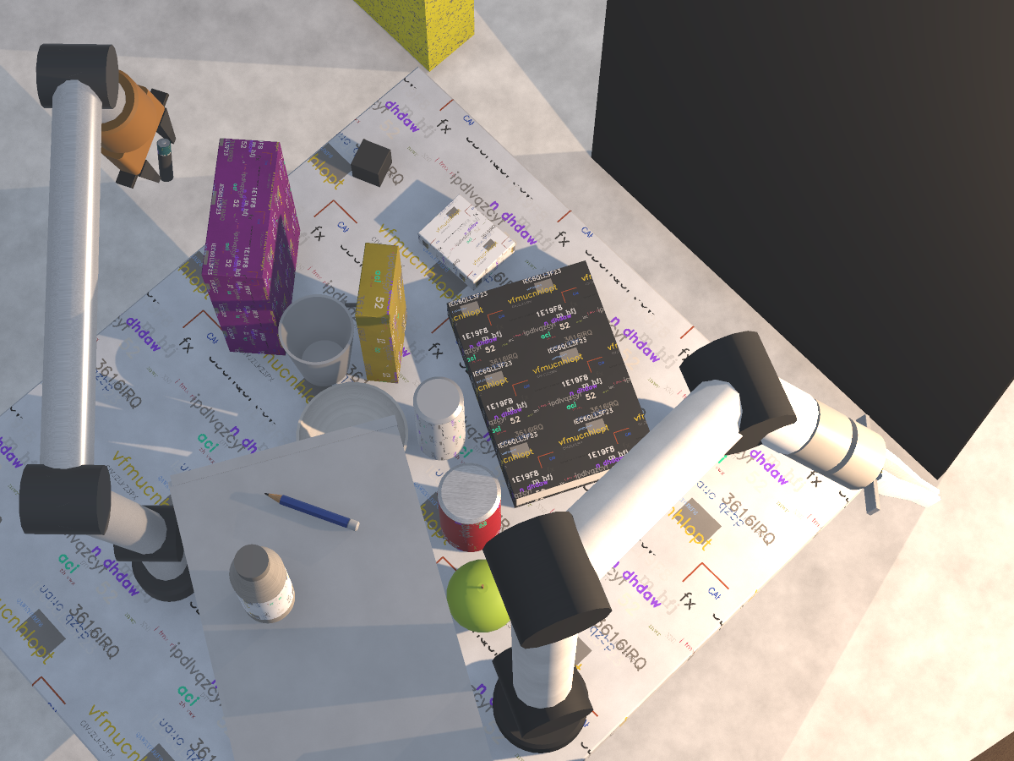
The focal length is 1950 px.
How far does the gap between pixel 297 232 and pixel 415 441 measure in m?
0.279

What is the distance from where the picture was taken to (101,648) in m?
2.077

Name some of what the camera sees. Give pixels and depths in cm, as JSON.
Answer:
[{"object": "box", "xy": [251, 244], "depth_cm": 199.0}, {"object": "pencil", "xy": [315, 511], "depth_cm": 182.5}]

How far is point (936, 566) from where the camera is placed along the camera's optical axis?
2.877 metres

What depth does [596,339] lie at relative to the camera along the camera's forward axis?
2161 mm

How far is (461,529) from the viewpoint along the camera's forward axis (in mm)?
2026

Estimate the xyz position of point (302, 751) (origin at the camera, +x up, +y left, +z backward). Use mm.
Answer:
(-335, 185, -1759)

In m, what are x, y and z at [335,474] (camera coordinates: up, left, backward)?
(-0.089, 0.163, -1.847)

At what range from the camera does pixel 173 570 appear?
204.2cm

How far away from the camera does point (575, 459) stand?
211.4cm

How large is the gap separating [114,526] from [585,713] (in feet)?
1.718

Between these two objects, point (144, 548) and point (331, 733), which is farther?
point (144, 548)

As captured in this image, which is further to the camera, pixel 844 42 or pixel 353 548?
pixel 844 42

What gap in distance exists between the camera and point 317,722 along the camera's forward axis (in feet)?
5.799

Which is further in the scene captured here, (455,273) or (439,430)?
(455,273)

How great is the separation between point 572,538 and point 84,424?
420mm

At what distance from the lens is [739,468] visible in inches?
84.55

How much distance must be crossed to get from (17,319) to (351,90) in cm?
64.2
